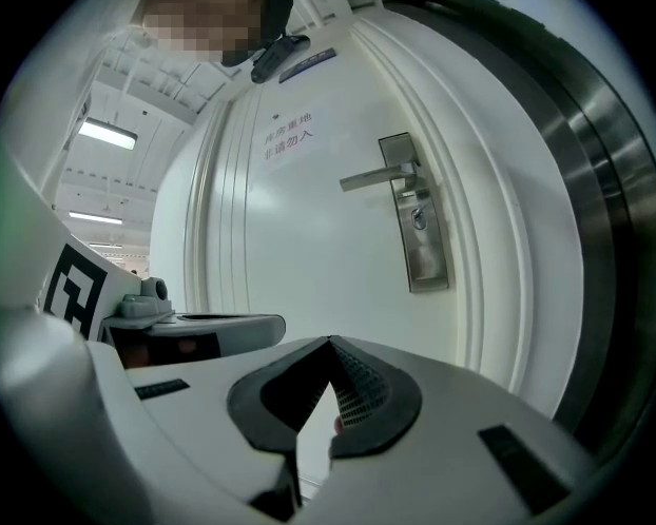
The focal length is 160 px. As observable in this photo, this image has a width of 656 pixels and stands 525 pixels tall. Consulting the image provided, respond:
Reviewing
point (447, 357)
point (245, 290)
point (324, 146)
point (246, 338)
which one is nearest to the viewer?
point (246, 338)

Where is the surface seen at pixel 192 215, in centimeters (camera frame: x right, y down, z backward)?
(-61.9, -21.1, -57.8)

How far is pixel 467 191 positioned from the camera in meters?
0.191

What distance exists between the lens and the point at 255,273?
17.21 inches

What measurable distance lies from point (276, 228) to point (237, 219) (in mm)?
197

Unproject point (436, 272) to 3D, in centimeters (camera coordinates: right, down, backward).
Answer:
(18.4, 1.8, -23.9)

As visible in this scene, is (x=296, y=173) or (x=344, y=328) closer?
(x=344, y=328)

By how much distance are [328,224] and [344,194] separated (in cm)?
7.3

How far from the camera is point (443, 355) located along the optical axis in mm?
227

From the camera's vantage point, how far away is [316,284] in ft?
1.138

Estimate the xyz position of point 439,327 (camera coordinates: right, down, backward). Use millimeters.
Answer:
(196, 116, -236)

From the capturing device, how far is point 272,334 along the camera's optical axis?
133mm

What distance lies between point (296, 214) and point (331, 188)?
10.7 cm

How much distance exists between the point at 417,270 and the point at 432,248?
0.154ft

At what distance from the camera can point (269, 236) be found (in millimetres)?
418

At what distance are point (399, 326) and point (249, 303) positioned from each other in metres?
0.411

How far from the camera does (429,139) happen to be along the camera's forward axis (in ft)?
0.720

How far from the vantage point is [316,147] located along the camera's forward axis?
1.191ft

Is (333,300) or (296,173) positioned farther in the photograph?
(296,173)

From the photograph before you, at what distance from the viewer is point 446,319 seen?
0.231 meters

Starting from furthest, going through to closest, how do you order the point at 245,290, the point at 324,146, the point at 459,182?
the point at 245,290 → the point at 324,146 → the point at 459,182

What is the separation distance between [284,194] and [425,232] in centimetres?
35.4
